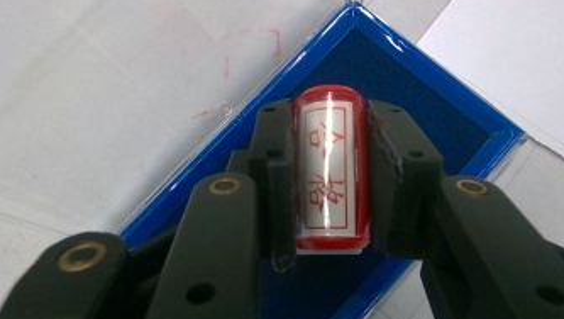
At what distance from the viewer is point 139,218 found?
5.35 inches

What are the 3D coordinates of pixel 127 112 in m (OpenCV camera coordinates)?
(-0.067, -0.020, 0.165)

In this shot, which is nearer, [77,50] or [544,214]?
[544,214]

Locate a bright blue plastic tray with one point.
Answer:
(417,124)

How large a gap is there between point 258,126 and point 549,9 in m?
0.142

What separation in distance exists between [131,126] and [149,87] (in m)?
0.019

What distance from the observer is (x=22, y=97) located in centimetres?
17.3

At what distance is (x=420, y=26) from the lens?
0.515ft

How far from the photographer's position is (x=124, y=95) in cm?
16.7

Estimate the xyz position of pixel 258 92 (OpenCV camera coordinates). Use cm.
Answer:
(-0.9, -2.5, 14.1)

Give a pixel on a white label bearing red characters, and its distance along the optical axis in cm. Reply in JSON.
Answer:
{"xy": [329, 170], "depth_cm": 10.4}

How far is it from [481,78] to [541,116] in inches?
1.08

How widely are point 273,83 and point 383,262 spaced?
2.99 inches

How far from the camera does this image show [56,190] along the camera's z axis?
6.35 inches

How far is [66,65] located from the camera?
17.4cm

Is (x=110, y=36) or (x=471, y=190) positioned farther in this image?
(x=110, y=36)

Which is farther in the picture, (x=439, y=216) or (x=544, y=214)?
(x=544, y=214)

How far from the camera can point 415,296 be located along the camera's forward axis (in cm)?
13.4

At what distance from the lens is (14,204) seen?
0.532 ft
